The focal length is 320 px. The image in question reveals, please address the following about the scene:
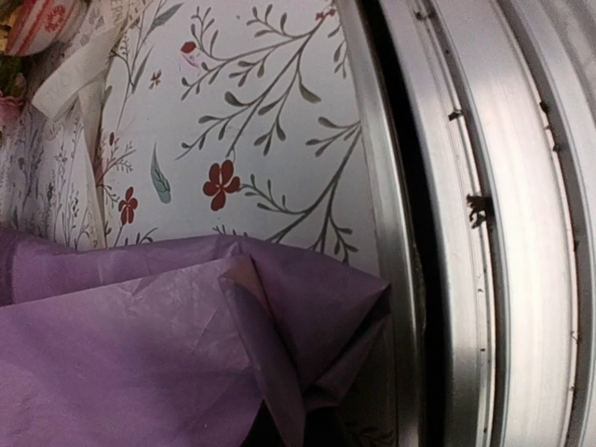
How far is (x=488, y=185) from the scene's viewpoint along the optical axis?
0.081 m

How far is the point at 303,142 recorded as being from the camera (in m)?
0.107

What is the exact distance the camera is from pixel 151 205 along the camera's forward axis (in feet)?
0.457

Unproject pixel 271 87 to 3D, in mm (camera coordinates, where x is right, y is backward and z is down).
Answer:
(-9, -115, -51)

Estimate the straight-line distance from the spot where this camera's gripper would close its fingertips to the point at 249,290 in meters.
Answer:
0.034

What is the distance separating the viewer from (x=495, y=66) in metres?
0.080

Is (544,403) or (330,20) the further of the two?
(330,20)

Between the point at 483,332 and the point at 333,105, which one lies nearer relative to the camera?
the point at 483,332

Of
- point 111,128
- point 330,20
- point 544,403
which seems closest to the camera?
point 544,403

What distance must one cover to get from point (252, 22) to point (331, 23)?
3.9 cm

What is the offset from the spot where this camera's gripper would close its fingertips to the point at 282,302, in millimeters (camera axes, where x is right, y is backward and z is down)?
(-4, -1, -26)

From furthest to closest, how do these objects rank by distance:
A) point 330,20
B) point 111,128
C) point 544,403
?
point 111,128, point 330,20, point 544,403

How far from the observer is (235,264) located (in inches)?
4.21

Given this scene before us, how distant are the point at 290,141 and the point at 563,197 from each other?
0.093m

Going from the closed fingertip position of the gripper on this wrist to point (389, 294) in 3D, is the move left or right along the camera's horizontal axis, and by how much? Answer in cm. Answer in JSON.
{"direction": "right", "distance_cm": 2.8}

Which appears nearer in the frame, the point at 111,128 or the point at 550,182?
the point at 550,182

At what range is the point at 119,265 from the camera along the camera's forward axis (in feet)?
0.434

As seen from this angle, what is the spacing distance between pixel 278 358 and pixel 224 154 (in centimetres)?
7.8

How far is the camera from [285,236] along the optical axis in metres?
0.108

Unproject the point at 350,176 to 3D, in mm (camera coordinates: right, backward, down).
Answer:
(18, -99, -14)

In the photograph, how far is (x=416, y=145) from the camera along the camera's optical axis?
0.302 ft

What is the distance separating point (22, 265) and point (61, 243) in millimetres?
36

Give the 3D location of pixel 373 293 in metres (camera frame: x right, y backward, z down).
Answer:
(0.022, -0.085, 0.021)

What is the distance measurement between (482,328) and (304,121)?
0.294 ft

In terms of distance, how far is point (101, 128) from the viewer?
0.553 feet

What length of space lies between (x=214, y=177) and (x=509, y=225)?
4.18 inches

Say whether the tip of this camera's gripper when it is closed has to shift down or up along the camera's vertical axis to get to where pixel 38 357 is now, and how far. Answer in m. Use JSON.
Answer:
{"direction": "down", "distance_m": 0.034}
